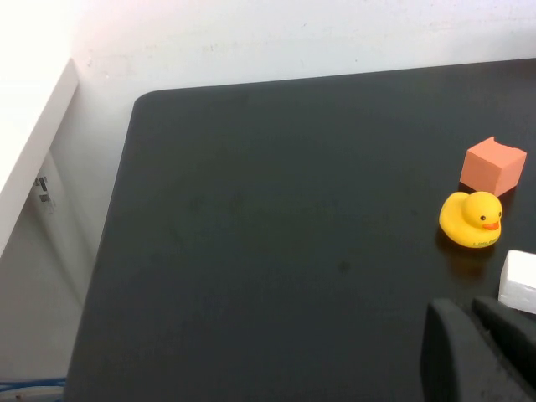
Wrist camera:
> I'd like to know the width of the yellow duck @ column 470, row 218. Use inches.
roughly 2.0 inches
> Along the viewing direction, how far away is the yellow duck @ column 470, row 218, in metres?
The yellow duck @ column 470, row 218 sits about 0.429 metres away.
